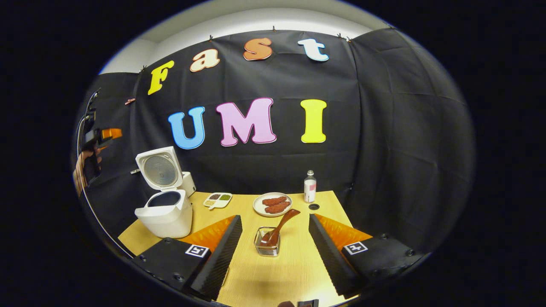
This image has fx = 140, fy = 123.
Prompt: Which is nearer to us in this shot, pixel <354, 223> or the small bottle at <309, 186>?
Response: small bottle at <309, 186>

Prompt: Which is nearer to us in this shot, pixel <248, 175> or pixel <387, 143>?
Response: pixel <387, 143>

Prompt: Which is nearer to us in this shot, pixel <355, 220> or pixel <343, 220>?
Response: pixel <343, 220>

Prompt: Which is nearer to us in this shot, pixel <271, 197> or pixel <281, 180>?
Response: pixel <271, 197>

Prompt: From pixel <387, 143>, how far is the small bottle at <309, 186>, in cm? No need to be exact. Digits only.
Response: 55

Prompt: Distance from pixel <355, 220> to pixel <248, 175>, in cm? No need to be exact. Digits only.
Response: 90

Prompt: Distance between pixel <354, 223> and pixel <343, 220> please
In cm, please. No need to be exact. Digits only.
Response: 54

